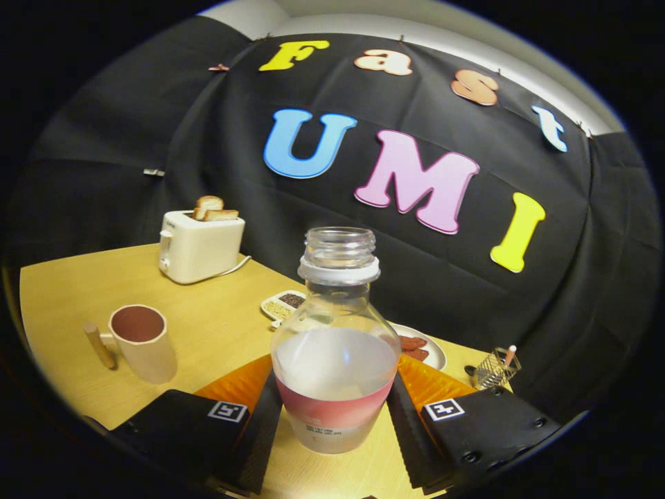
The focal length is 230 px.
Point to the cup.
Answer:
[142,342]

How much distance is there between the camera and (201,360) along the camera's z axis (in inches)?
10.40

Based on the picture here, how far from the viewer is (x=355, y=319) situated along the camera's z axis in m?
0.09

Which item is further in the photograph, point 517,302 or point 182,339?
point 517,302

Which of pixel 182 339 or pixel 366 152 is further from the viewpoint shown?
pixel 366 152

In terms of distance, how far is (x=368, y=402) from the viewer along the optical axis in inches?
3.25

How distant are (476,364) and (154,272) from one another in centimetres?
89.7

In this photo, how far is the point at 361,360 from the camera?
83 mm

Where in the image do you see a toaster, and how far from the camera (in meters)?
[200,246], 0.449 meters

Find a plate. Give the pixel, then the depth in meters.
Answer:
[432, 350], 0.453 meters

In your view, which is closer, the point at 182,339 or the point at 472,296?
the point at 182,339

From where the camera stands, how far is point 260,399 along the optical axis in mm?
79

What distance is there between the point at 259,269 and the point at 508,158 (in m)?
0.96

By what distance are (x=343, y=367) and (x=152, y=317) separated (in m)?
0.27

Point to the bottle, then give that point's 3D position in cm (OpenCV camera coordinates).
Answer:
[335,346], at (0.1, 4.6, 8.5)

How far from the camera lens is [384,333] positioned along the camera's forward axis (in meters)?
0.09

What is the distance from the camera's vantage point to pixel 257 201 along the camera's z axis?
2.532ft

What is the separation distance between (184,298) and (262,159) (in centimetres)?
61.0

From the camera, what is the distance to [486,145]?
0.56 meters

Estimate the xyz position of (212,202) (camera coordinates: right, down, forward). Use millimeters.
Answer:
(-310, -143, 517)

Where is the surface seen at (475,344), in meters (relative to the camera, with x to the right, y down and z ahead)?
(0.527, 0.395, 0.646)
